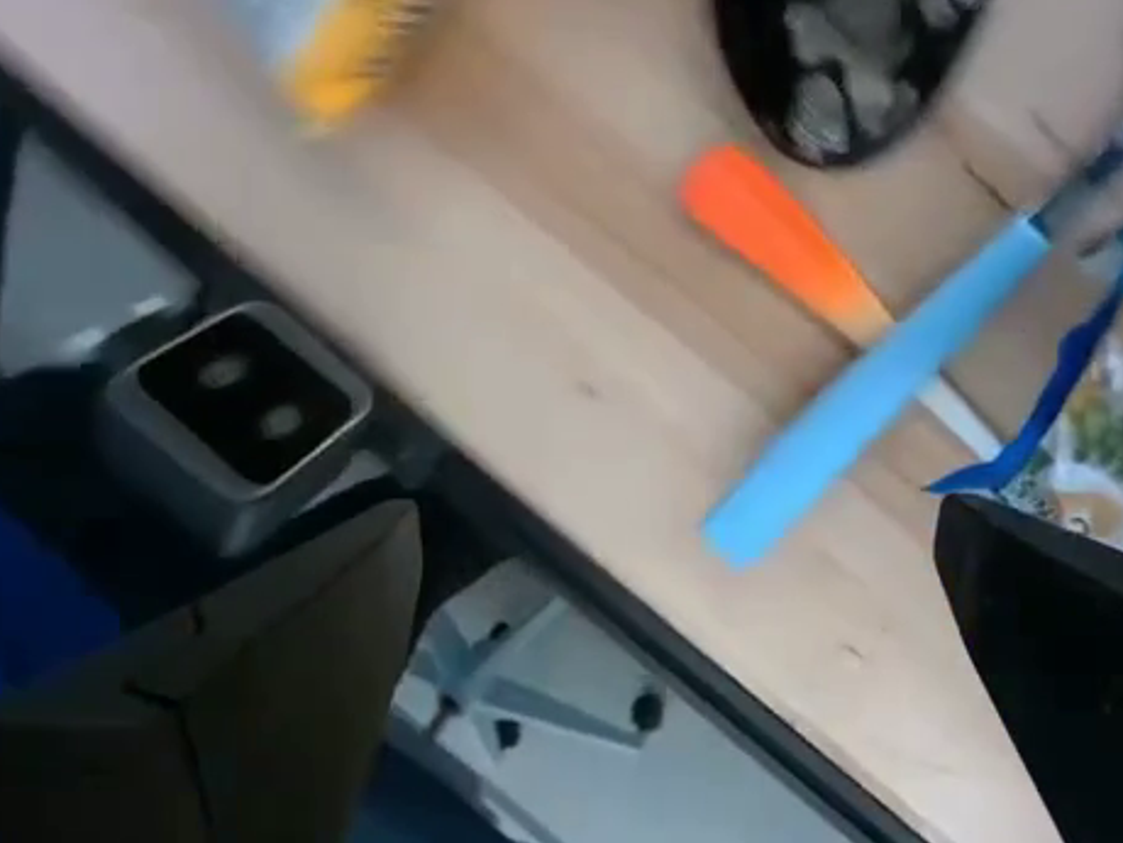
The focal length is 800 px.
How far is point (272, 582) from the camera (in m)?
0.079
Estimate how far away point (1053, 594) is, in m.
0.089
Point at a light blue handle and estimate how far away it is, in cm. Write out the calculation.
Position in the image: (814, 450)
Endpoints: (717, 550), (1031, 225)
Size in the image = √((1031 − 717)² + (550 − 225)²) = 452 px
Physical size ≈ 9.1 cm
Depth = focal length × physical size / size in the image = 800 × 9.1 / 452 = 16.1 cm
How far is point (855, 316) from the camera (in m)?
0.157
